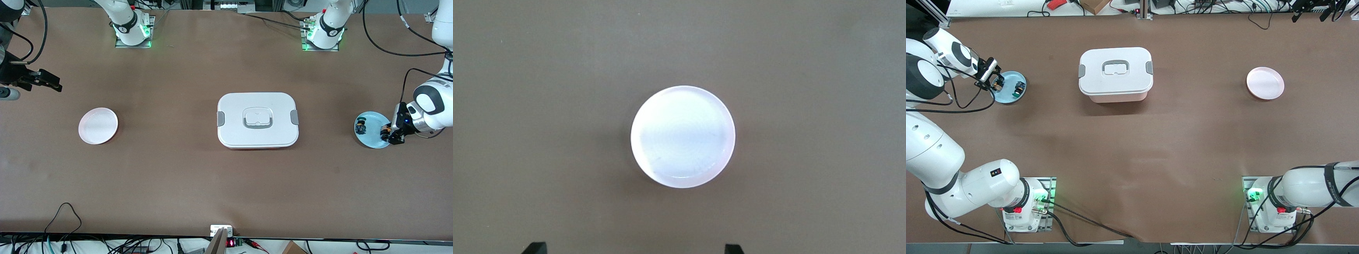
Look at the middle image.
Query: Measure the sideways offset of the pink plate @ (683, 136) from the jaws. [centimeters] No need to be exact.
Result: Right 6 centimeters
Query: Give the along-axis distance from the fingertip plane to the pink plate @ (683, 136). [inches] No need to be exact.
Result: 15 inches
